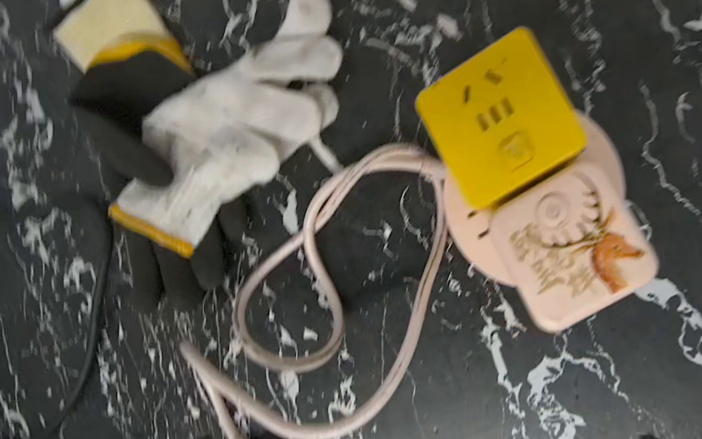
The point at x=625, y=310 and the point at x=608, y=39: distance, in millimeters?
Measured in 3D, the distance from the point at x=625, y=310 to the point at x=608, y=39 is 156 mm.

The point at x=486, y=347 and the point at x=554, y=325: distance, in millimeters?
Measured in 3D, the distance from the point at x=486, y=347 to the point at x=554, y=325 is 103 mm.

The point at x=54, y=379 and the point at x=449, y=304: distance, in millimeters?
Measured in 3D, the distance from the point at x=54, y=379 to the point at x=449, y=304 is 337 mm.

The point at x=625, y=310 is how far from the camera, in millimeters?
The point at x=625, y=310 has a depth from the camera of 244 mm.

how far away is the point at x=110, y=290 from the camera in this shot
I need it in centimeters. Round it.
The distance from the camera to the point at x=110, y=290 is 40 cm.

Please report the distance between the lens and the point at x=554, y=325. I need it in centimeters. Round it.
Seen from the camera, the point at x=554, y=325 lies at a depth of 18 cm.

